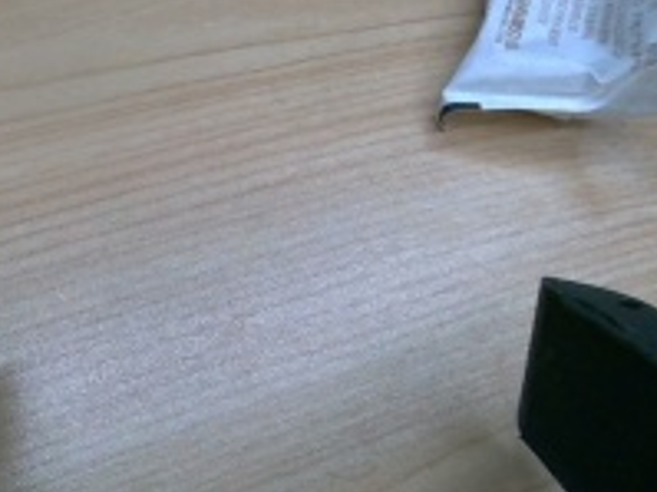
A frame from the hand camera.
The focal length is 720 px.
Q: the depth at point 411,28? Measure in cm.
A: 15.3 cm.
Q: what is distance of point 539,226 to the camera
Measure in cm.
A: 13.2 cm.
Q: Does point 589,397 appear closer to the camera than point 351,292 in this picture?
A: Yes.
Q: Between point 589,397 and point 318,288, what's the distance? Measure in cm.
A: 4.4 cm.
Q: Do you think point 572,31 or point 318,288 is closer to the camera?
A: Point 318,288.
